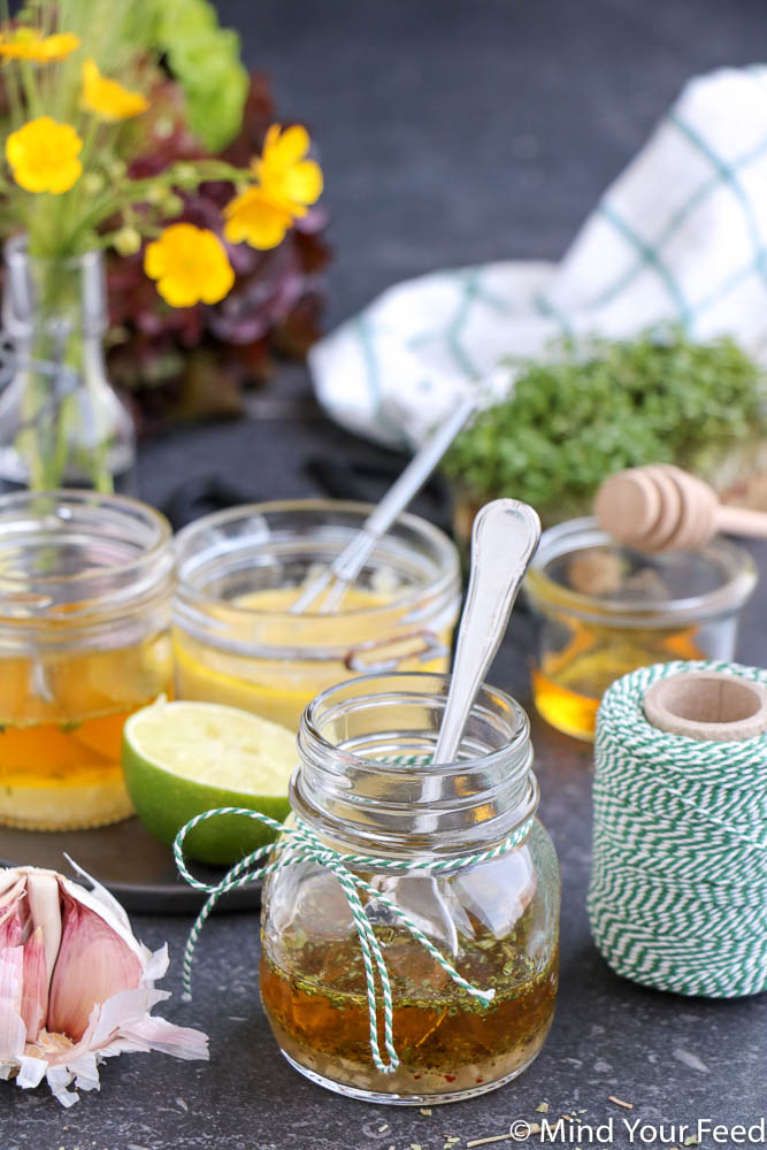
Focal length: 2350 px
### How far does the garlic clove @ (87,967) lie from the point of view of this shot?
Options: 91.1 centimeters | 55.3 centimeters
55.3 centimeters

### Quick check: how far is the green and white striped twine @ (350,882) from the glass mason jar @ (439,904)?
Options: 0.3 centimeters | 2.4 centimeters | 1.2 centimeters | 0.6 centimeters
2.4 centimeters

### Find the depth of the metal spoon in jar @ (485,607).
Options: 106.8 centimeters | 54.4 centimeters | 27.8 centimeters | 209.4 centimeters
54.4 centimeters

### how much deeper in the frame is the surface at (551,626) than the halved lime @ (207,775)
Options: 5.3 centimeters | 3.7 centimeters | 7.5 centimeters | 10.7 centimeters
10.7 centimeters

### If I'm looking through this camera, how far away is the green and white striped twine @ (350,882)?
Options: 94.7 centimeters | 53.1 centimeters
53.1 centimeters

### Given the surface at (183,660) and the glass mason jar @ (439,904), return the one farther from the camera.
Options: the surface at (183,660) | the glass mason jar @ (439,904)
the surface at (183,660)

